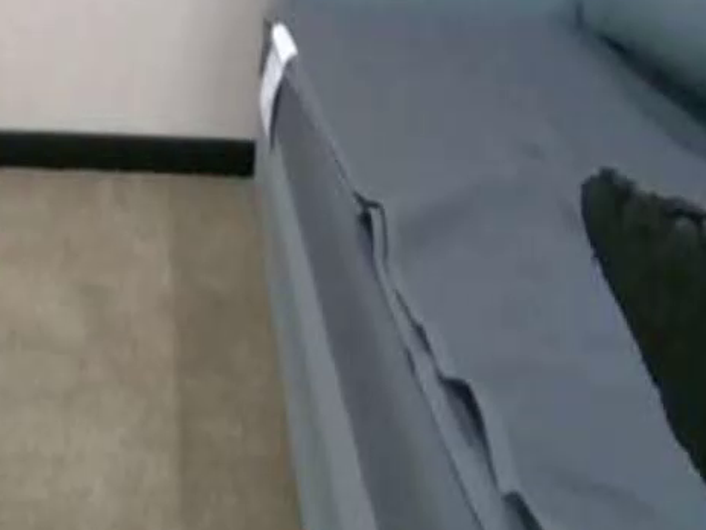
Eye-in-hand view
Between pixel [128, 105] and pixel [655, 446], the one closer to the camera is pixel [655, 446].
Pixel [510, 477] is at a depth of 37.2 cm.
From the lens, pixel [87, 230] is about 103.1 cm away.
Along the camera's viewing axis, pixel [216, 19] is 110.2 cm out.
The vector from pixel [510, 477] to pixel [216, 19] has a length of 86.1 cm.
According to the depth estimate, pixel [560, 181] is 61.5 cm from the camera.
